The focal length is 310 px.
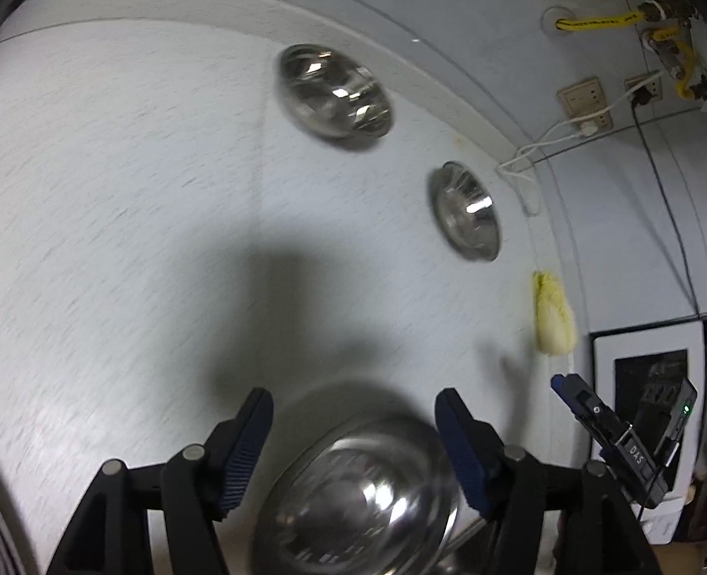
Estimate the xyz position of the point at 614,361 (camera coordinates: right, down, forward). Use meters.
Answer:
(0.469, 0.121, 0.381)

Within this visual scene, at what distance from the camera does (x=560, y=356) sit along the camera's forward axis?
1.570 feet

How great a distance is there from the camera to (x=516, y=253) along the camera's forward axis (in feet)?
1.513

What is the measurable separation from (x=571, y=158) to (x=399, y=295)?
1.745ft

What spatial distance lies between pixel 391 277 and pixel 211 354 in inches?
6.41

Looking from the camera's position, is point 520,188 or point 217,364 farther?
point 520,188

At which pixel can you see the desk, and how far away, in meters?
(111, 226), 0.139 meters

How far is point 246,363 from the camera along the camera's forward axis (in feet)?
0.580

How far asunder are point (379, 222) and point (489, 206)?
0.604 feet

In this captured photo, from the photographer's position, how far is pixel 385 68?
310mm

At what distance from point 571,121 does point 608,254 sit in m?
0.251

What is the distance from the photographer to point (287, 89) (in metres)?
0.217

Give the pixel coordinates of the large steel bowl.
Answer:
(359, 518)

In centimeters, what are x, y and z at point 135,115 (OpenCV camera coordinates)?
(-16.1, -13.3, 15.5)

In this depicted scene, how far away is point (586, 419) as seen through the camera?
14.9 cm

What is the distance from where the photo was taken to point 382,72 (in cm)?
31.8

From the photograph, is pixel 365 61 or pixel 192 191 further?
pixel 365 61

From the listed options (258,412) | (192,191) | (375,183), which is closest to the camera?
(258,412)

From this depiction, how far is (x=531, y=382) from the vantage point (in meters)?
0.419
